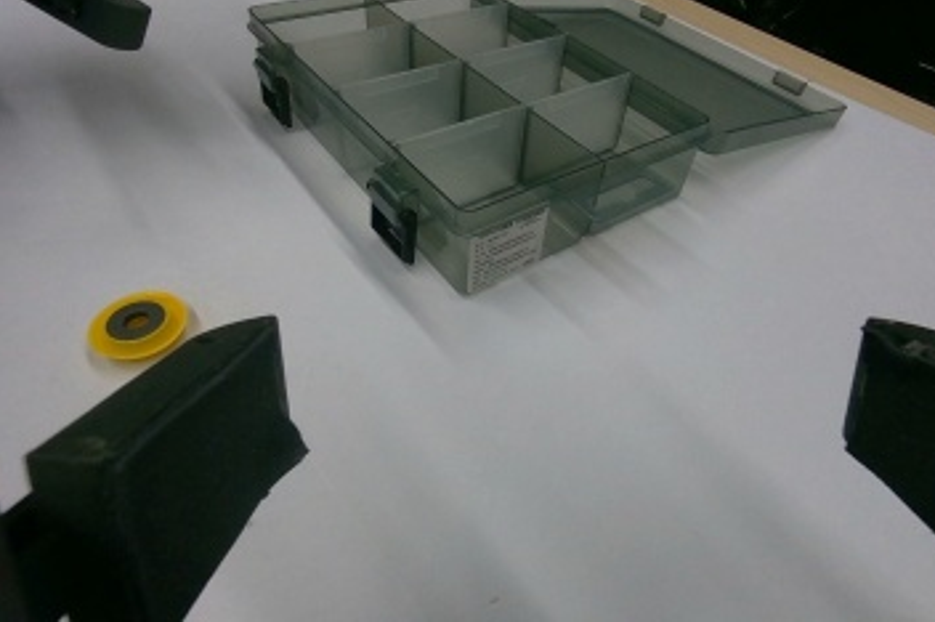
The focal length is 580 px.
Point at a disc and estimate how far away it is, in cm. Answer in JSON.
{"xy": [136, 328], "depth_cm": 18.8}
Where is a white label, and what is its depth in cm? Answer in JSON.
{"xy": [503, 251], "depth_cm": 21.2}
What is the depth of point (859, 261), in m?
0.254
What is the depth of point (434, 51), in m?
0.280
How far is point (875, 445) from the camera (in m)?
0.087
